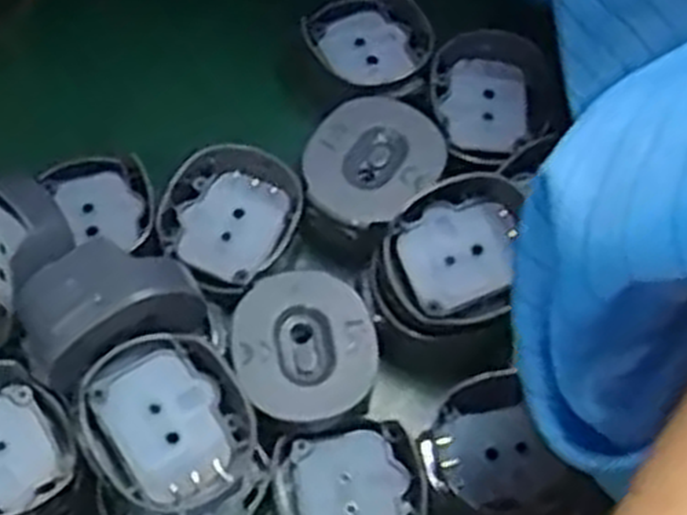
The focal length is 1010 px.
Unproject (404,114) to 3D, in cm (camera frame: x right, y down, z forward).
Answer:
(1.2, -2.7, 19.6)

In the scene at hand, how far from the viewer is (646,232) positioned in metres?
0.100

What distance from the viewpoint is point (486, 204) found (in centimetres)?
18.0

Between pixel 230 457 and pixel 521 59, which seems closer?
pixel 230 457

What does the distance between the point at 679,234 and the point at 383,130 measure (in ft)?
0.334

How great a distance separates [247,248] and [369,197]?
0.081ft

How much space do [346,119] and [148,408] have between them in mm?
69

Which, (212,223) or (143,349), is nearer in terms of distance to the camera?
(143,349)

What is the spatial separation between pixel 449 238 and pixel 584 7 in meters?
0.046

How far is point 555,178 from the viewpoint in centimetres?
11.6

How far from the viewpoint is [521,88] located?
0.206m

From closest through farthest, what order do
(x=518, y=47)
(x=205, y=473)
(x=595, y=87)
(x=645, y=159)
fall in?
(x=645, y=159) < (x=205, y=473) < (x=595, y=87) < (x=518, y=47)

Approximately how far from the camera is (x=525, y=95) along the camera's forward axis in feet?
0.674

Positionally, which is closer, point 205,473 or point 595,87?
point 205,473

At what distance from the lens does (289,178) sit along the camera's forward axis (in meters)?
0.192

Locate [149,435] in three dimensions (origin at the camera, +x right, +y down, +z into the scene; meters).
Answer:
(-0.031, 0.028, 0.159)

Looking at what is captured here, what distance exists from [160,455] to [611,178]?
86 mm

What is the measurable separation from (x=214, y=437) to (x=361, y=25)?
0.314 ft

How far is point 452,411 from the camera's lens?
175 millimetres

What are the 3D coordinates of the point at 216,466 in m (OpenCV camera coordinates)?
(-0.020, 0.033, 0.160)

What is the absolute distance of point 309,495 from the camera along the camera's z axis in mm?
170

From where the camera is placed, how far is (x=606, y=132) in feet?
0.378

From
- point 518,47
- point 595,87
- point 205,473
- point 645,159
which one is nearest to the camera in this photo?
point 645,159
